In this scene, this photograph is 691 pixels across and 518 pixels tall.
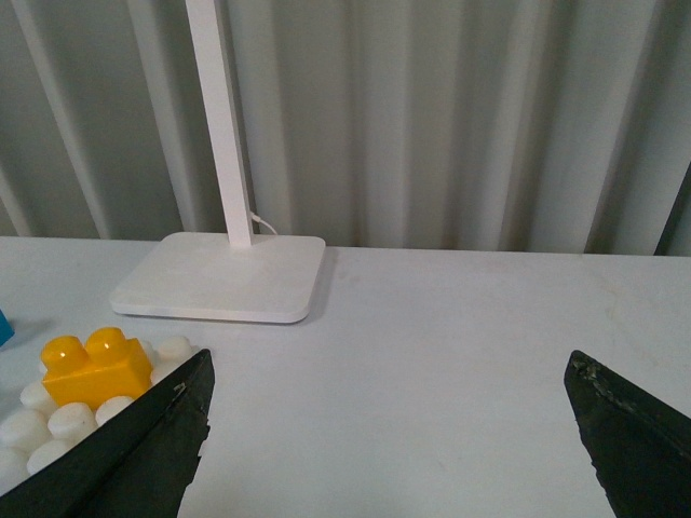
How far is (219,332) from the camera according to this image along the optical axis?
1.356 ft

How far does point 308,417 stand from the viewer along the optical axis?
32.7cm

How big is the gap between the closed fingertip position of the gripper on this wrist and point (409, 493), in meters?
0.21

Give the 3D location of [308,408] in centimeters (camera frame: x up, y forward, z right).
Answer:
(-11.2, 33.4, -2.9)

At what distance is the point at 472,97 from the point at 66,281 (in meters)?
0.53

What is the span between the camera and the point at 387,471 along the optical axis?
287 mm

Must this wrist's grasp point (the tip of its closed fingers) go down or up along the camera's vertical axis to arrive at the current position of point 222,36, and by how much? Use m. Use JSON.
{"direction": "up", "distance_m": 0.245}

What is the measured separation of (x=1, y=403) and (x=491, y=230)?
55.0cm

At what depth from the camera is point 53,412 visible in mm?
306

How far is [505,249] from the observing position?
61.4 centimetres

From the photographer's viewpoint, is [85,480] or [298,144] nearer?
[85,480]

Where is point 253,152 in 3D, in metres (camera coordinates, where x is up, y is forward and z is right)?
(0.142, 0.546, -0.118)

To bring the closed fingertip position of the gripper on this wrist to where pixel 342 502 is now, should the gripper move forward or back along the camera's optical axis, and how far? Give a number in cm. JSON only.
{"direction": "forward", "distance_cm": 16.9}

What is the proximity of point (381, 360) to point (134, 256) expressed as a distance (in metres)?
0.36

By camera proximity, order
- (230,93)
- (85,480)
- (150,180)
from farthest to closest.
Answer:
(150,180)
(230,93)
(85,480)

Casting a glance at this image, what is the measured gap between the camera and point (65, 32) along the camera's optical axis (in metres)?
0.52

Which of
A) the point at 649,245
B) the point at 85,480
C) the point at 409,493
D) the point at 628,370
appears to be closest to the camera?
the point at 85,480

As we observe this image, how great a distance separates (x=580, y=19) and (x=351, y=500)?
509mm

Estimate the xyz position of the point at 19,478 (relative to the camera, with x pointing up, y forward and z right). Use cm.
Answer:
(-13.6, 27.0, -20.6)

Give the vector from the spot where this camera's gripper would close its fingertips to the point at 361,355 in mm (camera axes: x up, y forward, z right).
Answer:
(-59, 283, 6)

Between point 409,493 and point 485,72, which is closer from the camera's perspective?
point 409,493

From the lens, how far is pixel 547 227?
568 mm

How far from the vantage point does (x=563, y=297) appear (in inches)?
17.82

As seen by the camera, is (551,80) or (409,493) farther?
(551,80)

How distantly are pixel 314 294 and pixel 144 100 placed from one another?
1.144 ft

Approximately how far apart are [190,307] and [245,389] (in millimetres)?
120

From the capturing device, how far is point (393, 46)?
0.48m
